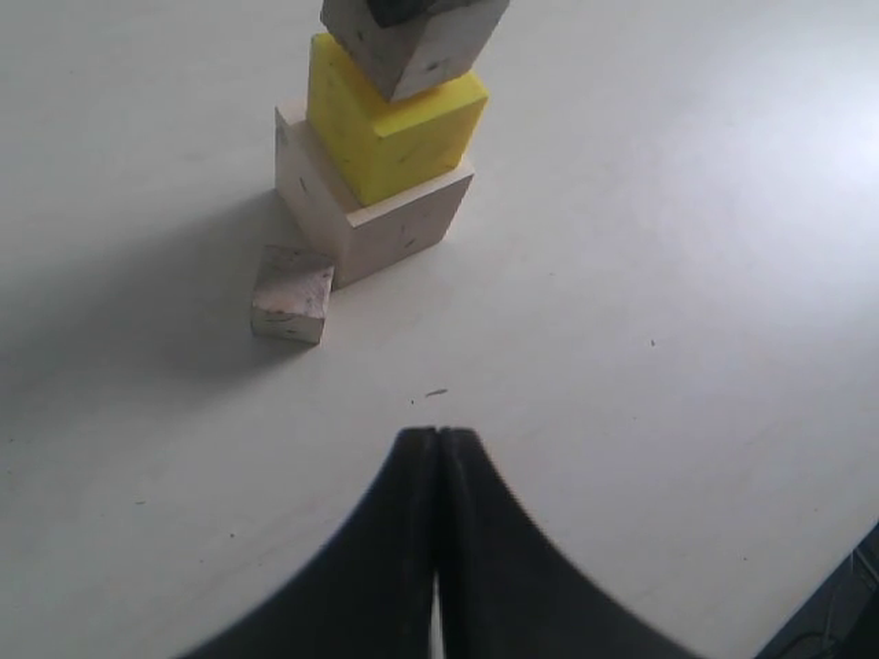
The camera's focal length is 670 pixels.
> Does the small cube at <294, 280> measure under 20 millimetres across?
1: Yes 2: No
2
> In the camera's frame, what displacement brings the small cube at <294, 280> to where the yellow cube at <389, 147> is? Give left/right, up/down and forward/back.
1: left by 55 millimetres, down by 58 millimetres, back by 57 millimetres 2: left by 55 millimetres, up by 58 millimetres, back by 57 millimetres 3: right by 55 millimetres, down by 58 millimetres, back by 57 millimetres 4: right by 55 millimetres, up by 58 millimetres, back by 57 millimetres
4
